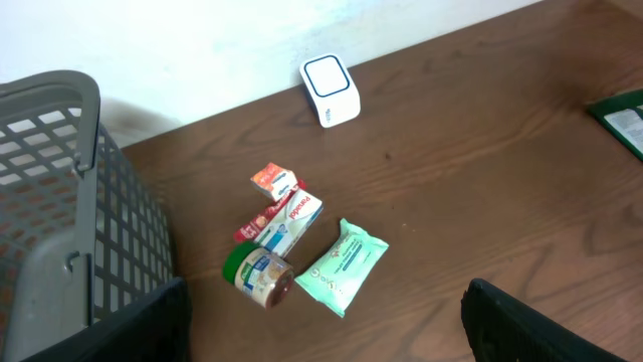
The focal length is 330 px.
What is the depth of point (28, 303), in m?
0.48
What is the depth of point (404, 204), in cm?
56.0
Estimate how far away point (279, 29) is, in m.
0.63
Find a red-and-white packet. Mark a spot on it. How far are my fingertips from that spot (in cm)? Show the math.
Where the fingertips would meet: pixel (321, 297), depth ≈ 9.5 cm
Red-and-white packet: pixel (248, 231), depth ≈ 54.2 cm
Forward = object depth − fingertip depth = 54.2 − 9.5 = 44.7 cm
Right of the fingertips ≈ -12.5 cm
Down from the fingertips ≈ 5.0 cm
Total distance = √(forward² + right² + down²) = √(44.7² + (-12.5)² + 5.0²) = 46.7 cm
